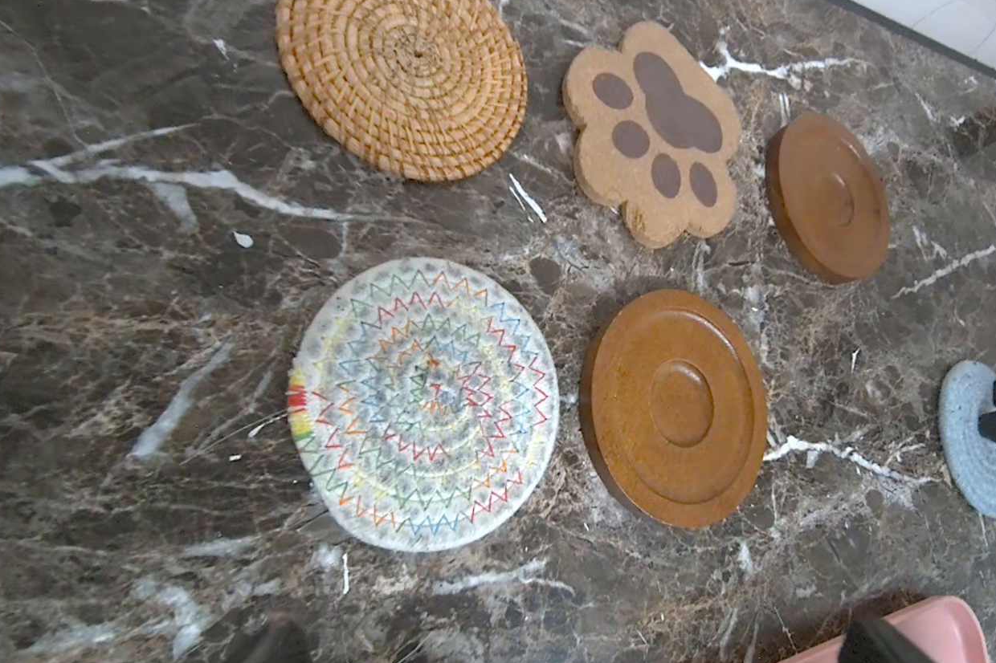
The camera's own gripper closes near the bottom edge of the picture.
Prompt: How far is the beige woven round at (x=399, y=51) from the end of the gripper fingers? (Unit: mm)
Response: about 234 millimetres

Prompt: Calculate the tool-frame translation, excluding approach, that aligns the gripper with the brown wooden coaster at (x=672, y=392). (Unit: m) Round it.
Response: 0.05 metres right, 0.05 metres down

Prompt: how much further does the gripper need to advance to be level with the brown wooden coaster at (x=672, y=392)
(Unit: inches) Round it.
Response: about 7 inches

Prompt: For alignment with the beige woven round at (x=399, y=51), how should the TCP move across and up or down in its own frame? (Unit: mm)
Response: 74 millimetres left, 89 millimetres up

